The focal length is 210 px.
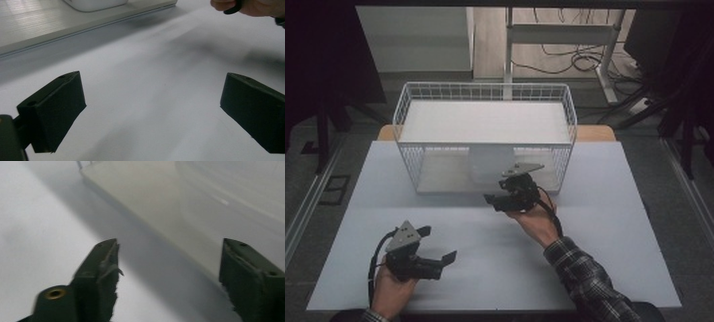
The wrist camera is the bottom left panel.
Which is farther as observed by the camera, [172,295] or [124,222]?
[124,222]

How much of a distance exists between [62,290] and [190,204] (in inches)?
6.62

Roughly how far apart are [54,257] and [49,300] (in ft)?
0.52

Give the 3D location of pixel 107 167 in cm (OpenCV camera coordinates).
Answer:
(-4.4, -9.5, 27.1)

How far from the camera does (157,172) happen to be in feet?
0.82

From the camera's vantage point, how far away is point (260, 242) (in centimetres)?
17.7

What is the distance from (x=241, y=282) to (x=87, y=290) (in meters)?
0.06

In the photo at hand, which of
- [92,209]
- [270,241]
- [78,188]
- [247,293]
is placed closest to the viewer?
[247,293]

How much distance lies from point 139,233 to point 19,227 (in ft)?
0.46

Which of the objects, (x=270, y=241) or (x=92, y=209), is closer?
(x=270, y=241)

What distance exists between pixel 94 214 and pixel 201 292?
14.6 cm

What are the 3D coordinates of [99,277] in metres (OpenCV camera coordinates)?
(-0.015, 0.012, 0.073)

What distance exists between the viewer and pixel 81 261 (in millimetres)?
207

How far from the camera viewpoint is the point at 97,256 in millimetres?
86

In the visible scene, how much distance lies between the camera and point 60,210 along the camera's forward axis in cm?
25.4

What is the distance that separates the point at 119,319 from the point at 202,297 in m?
0.07

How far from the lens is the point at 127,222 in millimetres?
230

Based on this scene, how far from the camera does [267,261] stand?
3.02 inches

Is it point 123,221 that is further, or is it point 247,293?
point 123,221

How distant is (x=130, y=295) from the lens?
0.18 metres

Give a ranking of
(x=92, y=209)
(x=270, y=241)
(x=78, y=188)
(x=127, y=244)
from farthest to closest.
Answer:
(x=78, y=188) > (x=92, y=209) > (x=127, y=244) > (x=270, y=241)

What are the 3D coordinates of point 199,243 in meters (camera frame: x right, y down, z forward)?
(0.050, 0.002, 0.182)

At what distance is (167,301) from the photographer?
0.568 ft
